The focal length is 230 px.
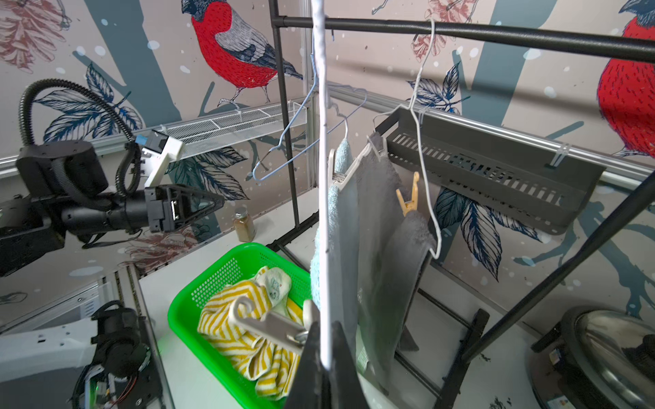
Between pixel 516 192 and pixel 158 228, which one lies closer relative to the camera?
pixel 158 228

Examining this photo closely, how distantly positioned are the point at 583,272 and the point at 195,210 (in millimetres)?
799

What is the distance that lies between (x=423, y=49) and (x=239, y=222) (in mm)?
699

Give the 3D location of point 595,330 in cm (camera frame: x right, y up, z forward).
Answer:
(47.7, -21.3, 40.5)

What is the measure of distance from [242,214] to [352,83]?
544 millimetres

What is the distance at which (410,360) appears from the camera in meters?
0.535

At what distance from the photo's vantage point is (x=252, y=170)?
0.892 meters

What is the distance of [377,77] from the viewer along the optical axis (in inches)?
27.18

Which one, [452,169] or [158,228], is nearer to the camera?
[158,228]

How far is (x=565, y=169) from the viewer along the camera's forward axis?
1.374ft

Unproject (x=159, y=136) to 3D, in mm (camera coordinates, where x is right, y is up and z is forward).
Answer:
(-263, 96, 362)

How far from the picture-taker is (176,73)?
1.996 feet

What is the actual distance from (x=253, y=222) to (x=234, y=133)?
32.6cm

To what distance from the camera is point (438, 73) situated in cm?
57.0

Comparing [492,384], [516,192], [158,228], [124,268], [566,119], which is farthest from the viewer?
[124,268]

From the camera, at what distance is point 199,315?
1.929 ft

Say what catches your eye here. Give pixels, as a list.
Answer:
- white wire hanger [323, 177]

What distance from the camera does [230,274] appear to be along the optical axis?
0.651 metres
